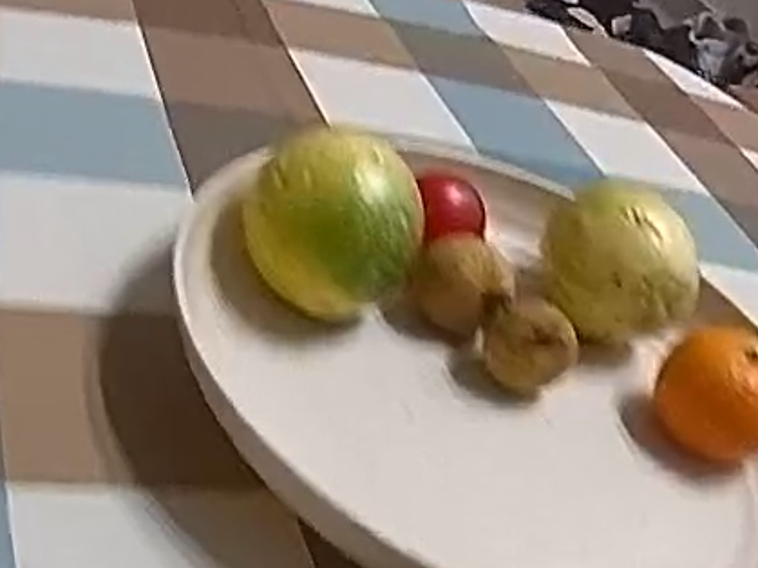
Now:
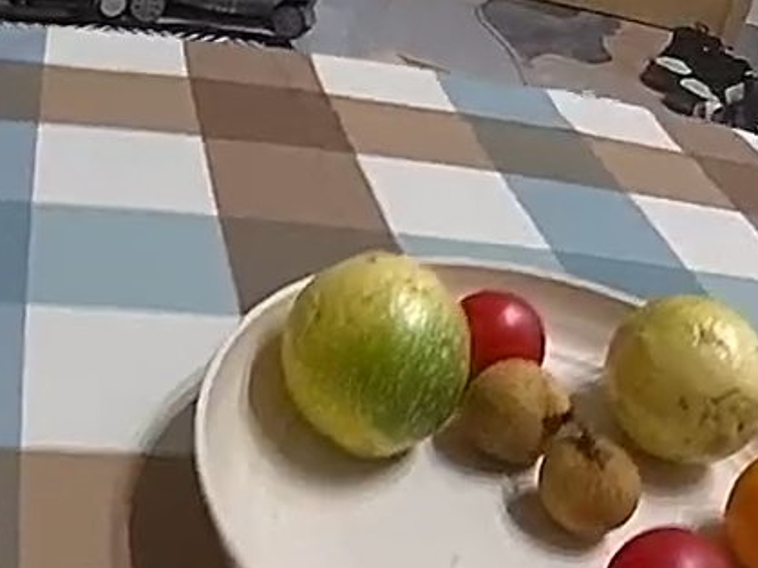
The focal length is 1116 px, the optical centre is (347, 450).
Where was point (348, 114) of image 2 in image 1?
[277, 11]
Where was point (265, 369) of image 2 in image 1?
[226, 233]
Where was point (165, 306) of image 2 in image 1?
[118, 178]
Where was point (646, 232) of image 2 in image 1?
[561, 136]
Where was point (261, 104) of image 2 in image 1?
out of view
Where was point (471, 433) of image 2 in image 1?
[417, 301]
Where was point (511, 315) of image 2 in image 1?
[455, 194]
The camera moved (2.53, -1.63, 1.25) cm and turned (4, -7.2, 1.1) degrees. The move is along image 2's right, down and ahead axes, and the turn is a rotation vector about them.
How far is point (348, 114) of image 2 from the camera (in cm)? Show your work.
In image 1: (277, 11)
Lens distortion: too large to triangulate
Depth by eye ≈ 48.1 cm
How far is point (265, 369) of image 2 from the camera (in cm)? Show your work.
In image 1: (226, 233)
Lens distortion: small
With the camera's turn undone = (226, 233) rotated by (-4, 7.2, -1.1) degrees = (364, 315)
Disparity in x = 364 - 265 = 99 px
Pixels from centre = 364 - 347 = 17 px
Depth = (focal length * move right - pixels from centre * move ahead) / disparity = (1116 * 2.53 - 17 * 1.25) / 99 = (2823.48 - 21.25) / 99 = 2802.23 / 99 = 28.3 cm
